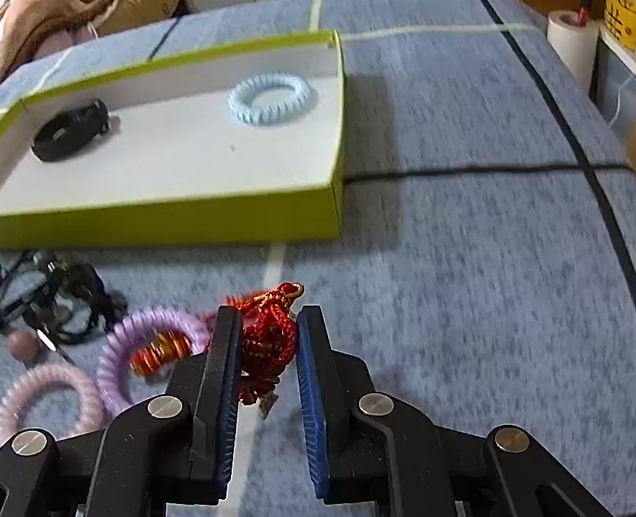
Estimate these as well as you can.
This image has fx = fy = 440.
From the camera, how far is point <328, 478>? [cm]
About 6.6 cm

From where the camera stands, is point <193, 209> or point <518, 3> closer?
Point <193, 209>

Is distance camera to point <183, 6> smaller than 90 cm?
No

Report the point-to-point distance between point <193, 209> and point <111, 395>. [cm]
About 8.5 cm

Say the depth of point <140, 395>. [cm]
About 15.9 cm

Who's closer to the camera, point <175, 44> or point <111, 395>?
Point <111, 395>

